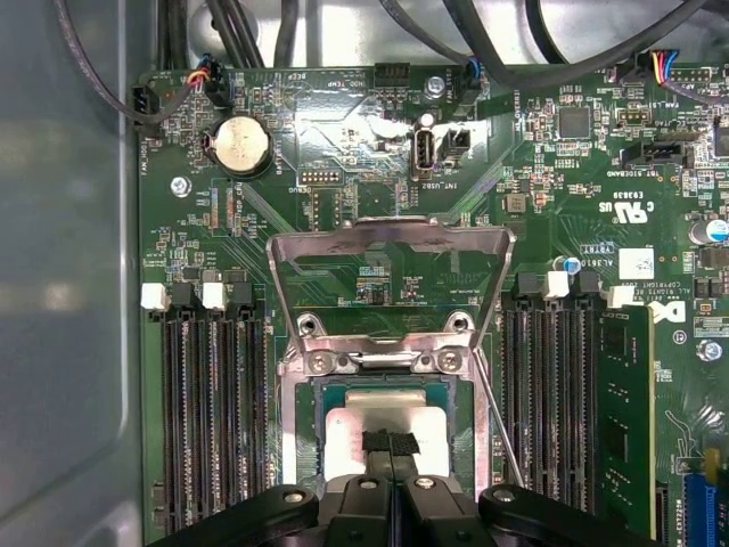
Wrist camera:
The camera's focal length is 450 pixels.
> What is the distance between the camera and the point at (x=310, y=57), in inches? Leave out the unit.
7.2
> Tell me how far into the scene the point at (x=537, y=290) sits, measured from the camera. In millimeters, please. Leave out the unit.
149
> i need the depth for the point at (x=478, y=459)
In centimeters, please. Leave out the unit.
16.7
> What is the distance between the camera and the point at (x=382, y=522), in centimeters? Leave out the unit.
9.2
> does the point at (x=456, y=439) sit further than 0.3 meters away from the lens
no
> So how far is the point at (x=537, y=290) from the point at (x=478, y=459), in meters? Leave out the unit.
0.068
